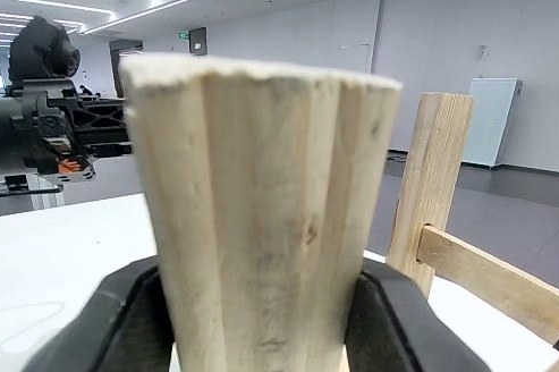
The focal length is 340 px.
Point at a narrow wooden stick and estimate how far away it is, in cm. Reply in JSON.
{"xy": [443, 115], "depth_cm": 19.3}
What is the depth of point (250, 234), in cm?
6.5
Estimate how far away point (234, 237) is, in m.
0.065
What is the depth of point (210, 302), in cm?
7.0
